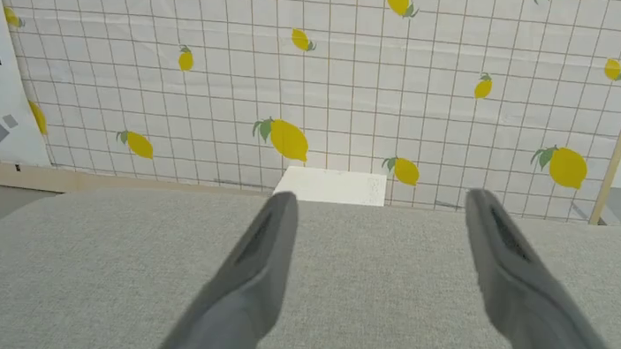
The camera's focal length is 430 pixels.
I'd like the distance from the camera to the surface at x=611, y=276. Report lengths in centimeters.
31.5 cm

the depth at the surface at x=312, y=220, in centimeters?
39.9 cm

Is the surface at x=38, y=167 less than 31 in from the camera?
no

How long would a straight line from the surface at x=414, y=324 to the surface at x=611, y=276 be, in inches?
6.9 in

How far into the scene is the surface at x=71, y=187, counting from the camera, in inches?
44.9 in

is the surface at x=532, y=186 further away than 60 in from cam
no

